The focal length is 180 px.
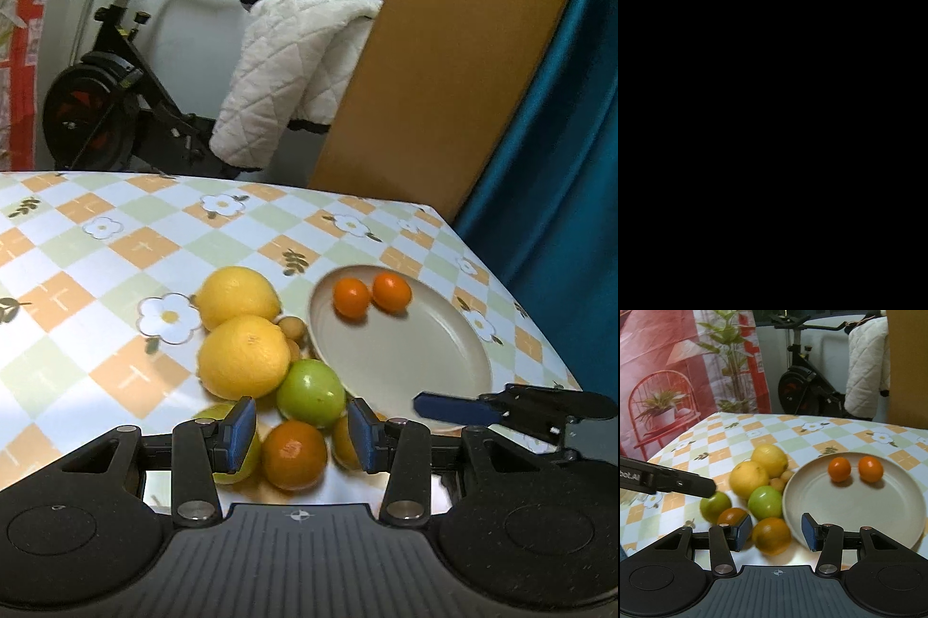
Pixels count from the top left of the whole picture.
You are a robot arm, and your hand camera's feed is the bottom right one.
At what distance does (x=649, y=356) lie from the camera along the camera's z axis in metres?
0.65

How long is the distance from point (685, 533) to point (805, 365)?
128.9 cm

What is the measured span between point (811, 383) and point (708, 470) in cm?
104.2

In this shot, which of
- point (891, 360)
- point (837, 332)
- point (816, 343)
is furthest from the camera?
point (816, 343)

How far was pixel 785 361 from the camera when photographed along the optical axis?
1.47 metres

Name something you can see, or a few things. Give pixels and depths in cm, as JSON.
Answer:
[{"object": "exercise bike", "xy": [803, 385], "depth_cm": 117.4}, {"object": "cream plate", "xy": [855, 506], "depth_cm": 21.7}]

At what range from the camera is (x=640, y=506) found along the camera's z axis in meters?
0.30

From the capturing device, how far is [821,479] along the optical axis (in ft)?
0.88

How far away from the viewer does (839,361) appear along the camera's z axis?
114.7cm

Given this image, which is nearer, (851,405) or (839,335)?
(851,405)

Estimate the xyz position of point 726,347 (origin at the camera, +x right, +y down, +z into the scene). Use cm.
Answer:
(-29.3, -71.9, 88.5)

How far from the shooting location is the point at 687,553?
0.06 meters

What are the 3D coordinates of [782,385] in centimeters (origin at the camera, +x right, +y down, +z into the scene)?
(6.4, -66.0, 138.9)

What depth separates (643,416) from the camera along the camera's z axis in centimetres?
77.3

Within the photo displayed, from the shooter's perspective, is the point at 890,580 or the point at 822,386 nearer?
the point at 890,580

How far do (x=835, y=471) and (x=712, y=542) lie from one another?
21.2 cm

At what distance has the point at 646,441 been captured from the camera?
0.84 metres

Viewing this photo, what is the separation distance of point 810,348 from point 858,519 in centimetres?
118.8
